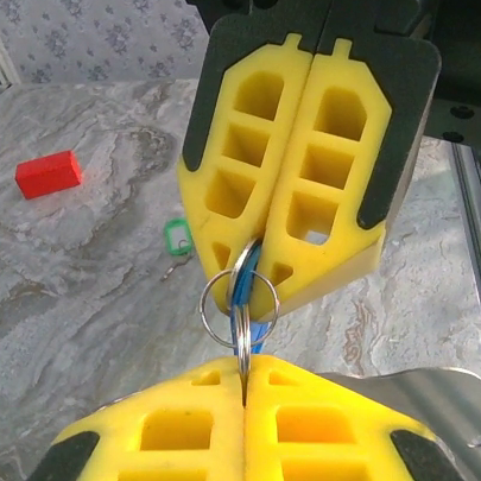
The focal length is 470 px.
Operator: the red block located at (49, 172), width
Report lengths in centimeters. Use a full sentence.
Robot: The estimated width of the red block located at (49, 172) is 3.9 cm.
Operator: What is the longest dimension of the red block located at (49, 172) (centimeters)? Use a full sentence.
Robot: The span of the red block located at (49, 172) along its longest direction is 6.5 cm.
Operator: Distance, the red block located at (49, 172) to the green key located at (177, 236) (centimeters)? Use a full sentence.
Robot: The estimated distance from the green key located at (177, 236) to the red block located at (49, 172) is 17.2 cm.
